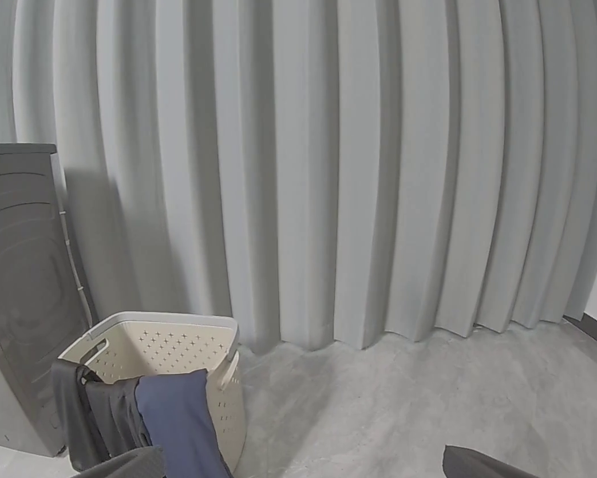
[request] Which is further into the scene, the surface at (x=172, y=72) or the surface at (x=89, y=343)?
A: the surface at (x=89, y=343) B: the surface at (x=172, y=72)
[reply] B: the surface at (x=172, y=72)
[request] Which is further into the scene, the surface at (x=327, y=127) or the surface at (x=441, y=347)?
A: the surface at (x=441, y=347) B: the surface at (x=327, y=127)
[reply] A: the surface at (x=441, y=347)
[request] Check: the surface at (x=411, y=117) nearer than 90 in to camera?
A: Yes B: No
[reply] A: Yes
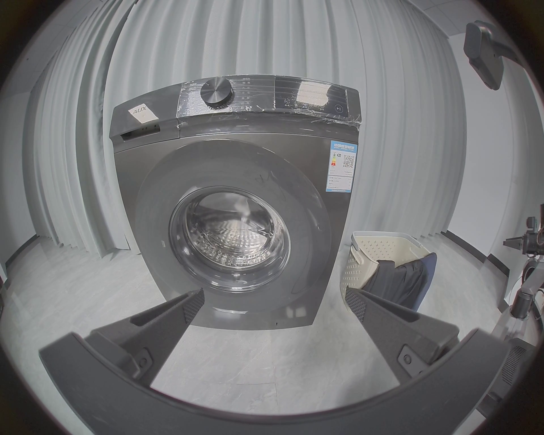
[request] Which is further into the scene, the surface at (x=246, y=89) or the surface at (x=356, y=214)?
A: the surface at (x=246, y=89) B: the surface at (x=356, y=214)
[reply] B: the surface at (x=356, y=214)
[request] Which is further into the scene, the surface at (x=169, y=183) or the surface at (x=350, y=226)?
A: the surface at (x=169, y=183) B: the surface at (x=350, y=226)
[reply] B: the surface at (x=350, y=226)
[request] Check: the surface at (x=316, y=337) nearer than 40 in to camera?
A: No B: Yes
[reply] B: Yes
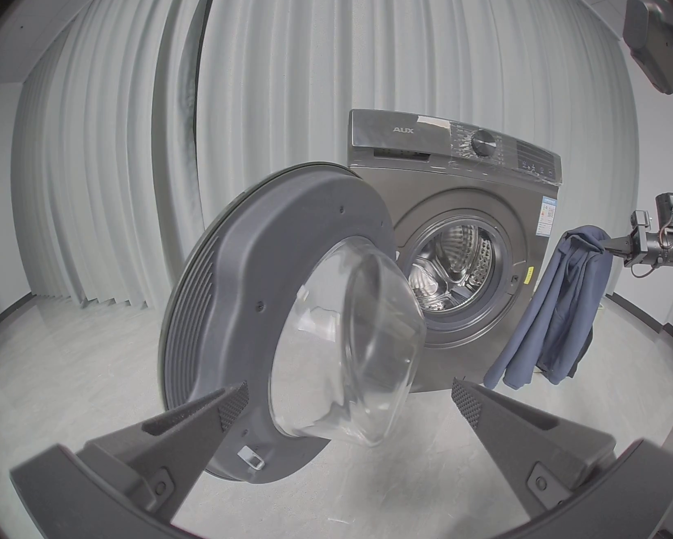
[request] Which is further into the scene, the surface at (x=402, y=154) or the surface at (x=310, y=258)?
A: the surface at (x=310, y=258) B: the surface at (x=402, y=154)
[reply] B: the surface at (x=402, y=154)
[request] Which is further into the scene, the surface at (x=311, y=425) or the surface at (x=535, y=264)?
A: the surface at (x=535, y=264) B: the surface at (x=311, y=425)
[reply] A: the surface at (x=535, y=264)
[request] Check: the surface at (x=351, y=147) nearer than 11 in to camera?
A: No B: Yes
[reply] A: No
